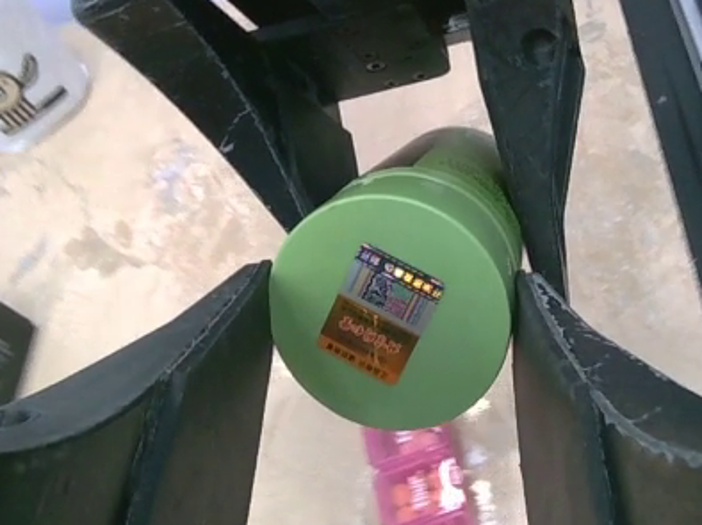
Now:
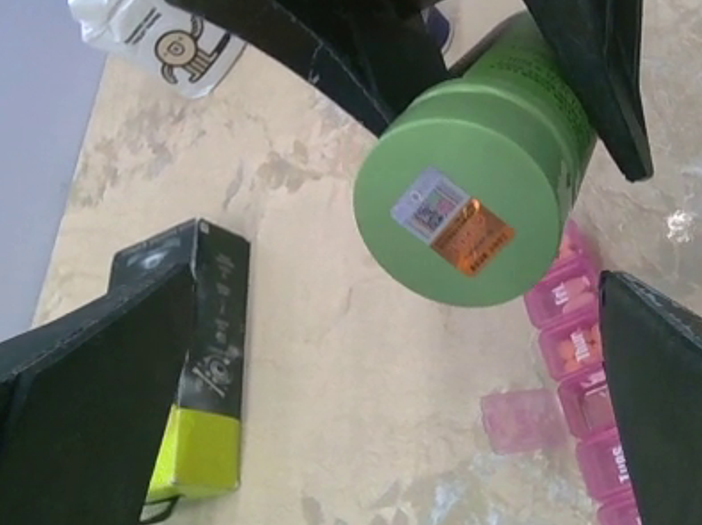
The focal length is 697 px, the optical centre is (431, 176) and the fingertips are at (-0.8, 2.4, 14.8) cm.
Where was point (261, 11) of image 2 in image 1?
[189, 56]
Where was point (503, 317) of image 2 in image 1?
[333, 452]
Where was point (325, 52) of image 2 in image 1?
[249, 119]
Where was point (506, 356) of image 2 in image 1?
[330, 498]
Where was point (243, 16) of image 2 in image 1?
[165, 58]
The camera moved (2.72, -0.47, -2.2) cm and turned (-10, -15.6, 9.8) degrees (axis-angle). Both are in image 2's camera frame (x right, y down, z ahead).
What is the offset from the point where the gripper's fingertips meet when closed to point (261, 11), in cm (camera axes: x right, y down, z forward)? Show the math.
Match in image 1: (189, 56)
Lens distortion: small
Without the rotation = (189, 56) rotated by (10, 15.6, -9.8) degrees = (355, -36)
Shift in x = 355 − 261 = 94 px
Pixels from centre = 355 − 431 = -76 px
Depth = (focal length × move right − pixels from centre × move ahead) ÷ shift = (697 × 2.72 − (-76) × (-2.2)) ÷ 94 = (1895.84 − 167.2) ÷ 94 = 1728.64 ÷ 94 = 18.4 cm
Right of the camera = (x − centre x) × depth ÷ focal length = (261 − 431) × 18.4 ÷ 697 = -4.5 cm
Down from the camera = (y − centre y) × depth ÷ focal length = (11 − 176) × 18.4 ÷ 697 = -4.4 cm
From the fingertips = (right, down, depth) − fingertips = (-4.5, -4.4, 18.4) − (-0.8, 2.4, 14.8) = (-3.7, -6.8, 3.6) cm
Is that point where the fingertips would close? no
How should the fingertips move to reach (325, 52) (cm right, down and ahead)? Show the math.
Match in image 1: (249, 119)
Lens distortion: small
Without the rotation = (249, 119) rotated by (10, 15.6, -9.8) degrees = (423, 13)
Shift in x = 423 − 325 = 98 px
Pixels from centre = 423 − 431 = -8 px
Depth = (focal length × move right − pixels from centre × move ahead) ÷ shift = (697 × 2.72 − (-8) × (-2.2)) ÷ 98 = (1895.84 − 17.6) ÷ 98 = 1878.24 ÷ 98 = 19.2 cm
Right of the camera = (x − centre x) × depth ÷ focal length = (325 − 431) × 19.2 ÷ 697 = -2.9 cm
Down from the camera = (y − centre y) × depth ÷ focal length = (52 − 176) × 19.2 ÷ 697 = -3.4 cm
From the fingertips = (right, down, depth) − fingertips = (-2.9, -3.4, 19.2) − (-0.8, 2.4, 14.8) = (-2.1, -5.8, 4.4) cm
Is that point where the fingertips would close? no
